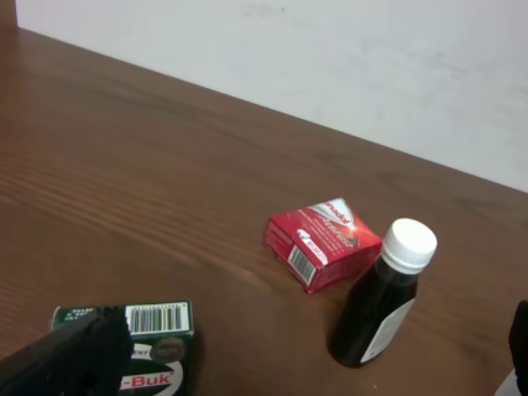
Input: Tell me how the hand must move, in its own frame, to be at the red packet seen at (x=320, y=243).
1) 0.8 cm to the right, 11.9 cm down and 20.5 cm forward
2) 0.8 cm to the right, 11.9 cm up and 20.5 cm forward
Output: 1
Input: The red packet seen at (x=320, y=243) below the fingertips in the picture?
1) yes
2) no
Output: 2
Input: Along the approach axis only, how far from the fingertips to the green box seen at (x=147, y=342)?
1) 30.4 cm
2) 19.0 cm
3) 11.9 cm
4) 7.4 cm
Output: 4
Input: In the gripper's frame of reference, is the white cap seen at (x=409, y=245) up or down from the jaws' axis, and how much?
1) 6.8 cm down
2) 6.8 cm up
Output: 1
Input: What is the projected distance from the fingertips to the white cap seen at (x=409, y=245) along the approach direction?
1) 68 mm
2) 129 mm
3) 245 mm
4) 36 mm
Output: 2
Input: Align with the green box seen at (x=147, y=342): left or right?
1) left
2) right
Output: 1
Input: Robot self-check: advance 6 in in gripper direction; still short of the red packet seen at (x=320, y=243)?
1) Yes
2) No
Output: 1
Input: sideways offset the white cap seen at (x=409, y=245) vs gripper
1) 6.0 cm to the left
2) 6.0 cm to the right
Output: 2
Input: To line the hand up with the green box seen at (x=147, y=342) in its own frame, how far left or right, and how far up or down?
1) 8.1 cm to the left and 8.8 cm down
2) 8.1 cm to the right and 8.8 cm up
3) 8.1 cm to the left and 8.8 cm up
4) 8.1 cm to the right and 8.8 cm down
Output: 1
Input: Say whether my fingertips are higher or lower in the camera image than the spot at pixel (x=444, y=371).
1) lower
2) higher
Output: 2
